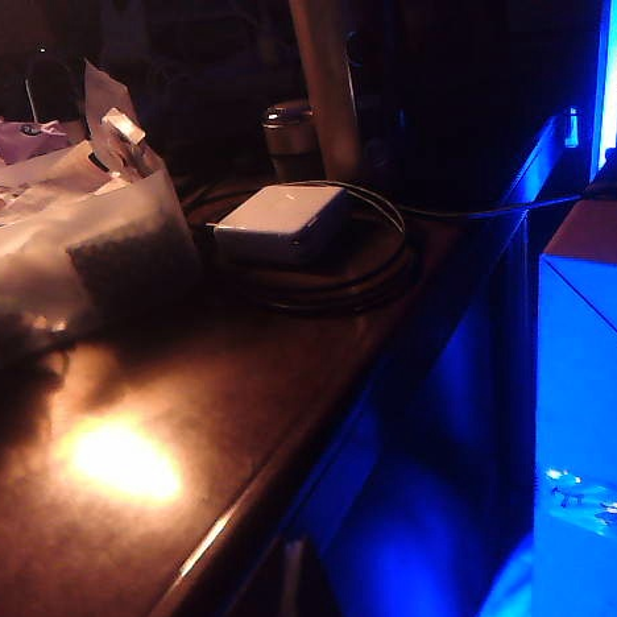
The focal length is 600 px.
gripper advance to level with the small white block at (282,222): 33 cm
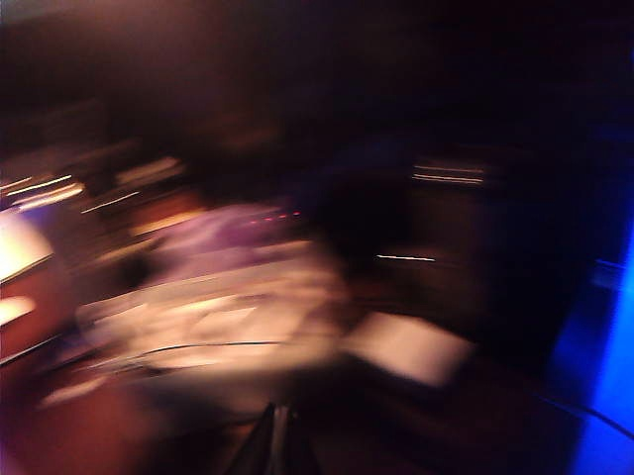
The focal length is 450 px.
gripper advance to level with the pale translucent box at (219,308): 33 cm
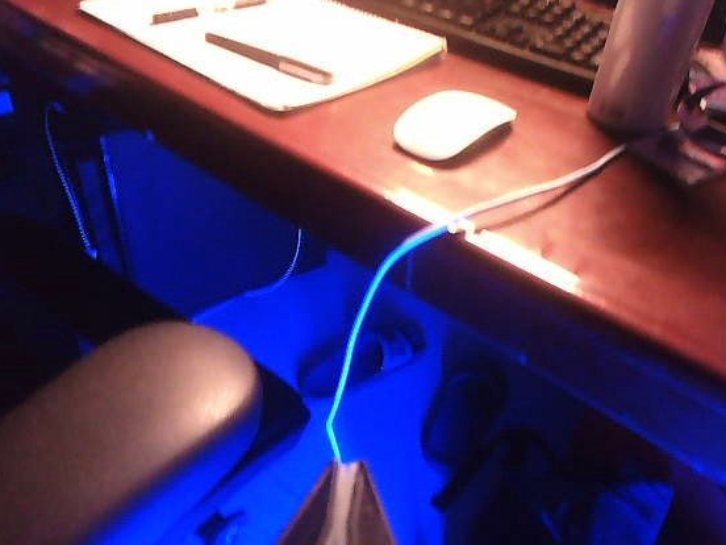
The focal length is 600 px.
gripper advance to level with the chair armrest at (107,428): 13 cm
